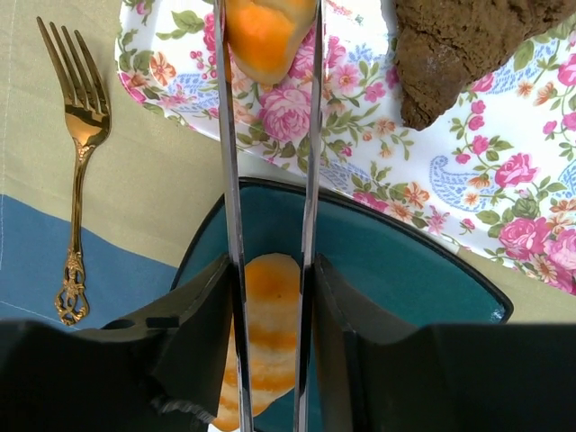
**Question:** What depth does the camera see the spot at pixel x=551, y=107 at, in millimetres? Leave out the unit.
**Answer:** 169

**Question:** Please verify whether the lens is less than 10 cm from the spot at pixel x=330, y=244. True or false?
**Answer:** false

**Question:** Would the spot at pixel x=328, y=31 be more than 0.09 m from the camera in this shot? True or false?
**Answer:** true

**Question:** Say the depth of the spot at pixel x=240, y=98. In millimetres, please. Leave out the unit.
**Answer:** 184

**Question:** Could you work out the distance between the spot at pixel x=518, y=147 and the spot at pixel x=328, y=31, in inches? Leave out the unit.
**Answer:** 4.4

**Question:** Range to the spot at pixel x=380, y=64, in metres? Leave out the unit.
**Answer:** 0.171

